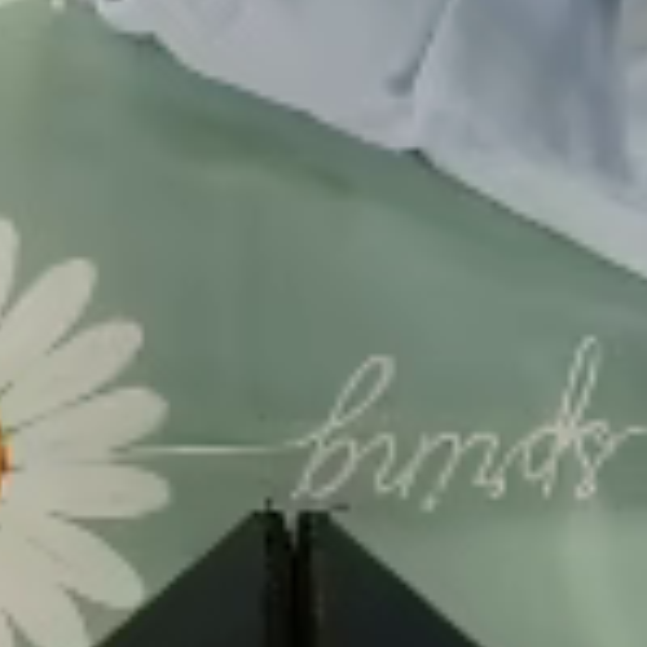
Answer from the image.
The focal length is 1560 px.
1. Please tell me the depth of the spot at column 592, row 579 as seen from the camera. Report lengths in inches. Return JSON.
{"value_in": 17.0}
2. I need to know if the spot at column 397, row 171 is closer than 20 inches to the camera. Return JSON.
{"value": true}
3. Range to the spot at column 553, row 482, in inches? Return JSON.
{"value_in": 16.9}
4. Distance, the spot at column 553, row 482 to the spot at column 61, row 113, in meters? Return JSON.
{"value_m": 0.166}
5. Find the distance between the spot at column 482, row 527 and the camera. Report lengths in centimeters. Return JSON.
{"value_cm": 41.9}
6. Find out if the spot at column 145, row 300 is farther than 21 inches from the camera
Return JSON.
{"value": false}
